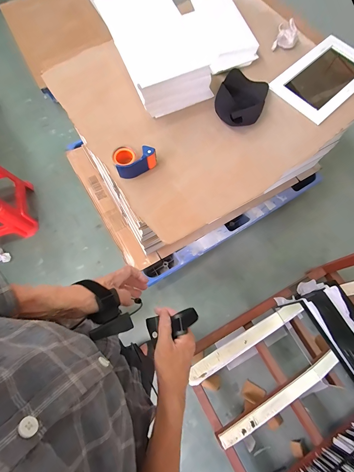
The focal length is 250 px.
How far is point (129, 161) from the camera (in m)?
0.80
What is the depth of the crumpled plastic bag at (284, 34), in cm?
105.5
